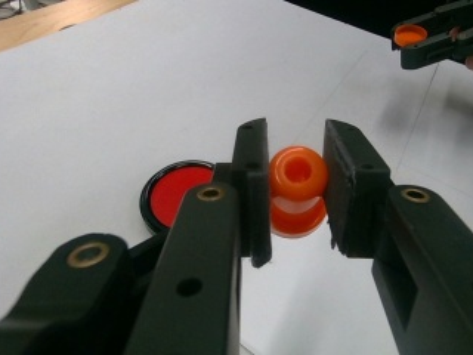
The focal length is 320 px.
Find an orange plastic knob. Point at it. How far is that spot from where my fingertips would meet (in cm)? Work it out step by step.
Where the fingertips would meet: at (287, 163), depth ≈ 10.8 cm
Orange plastic knob: at (297, 169), depth ≈ 10.4 cm
Ahead = object depth − fingertip depth = 10.4 − 10.8 = -0.4 cm
Right of the fingertips ≈ 0.3 cm
Down from the fingertips ≈ 0.2 cm
Straight-line distance = √(ahead² + right² + down²) = √((-0.4)² + 0.3² + 0.2²) = 0.5 cm
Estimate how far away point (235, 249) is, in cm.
6.4
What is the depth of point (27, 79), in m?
0.293
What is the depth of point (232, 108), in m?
0.309
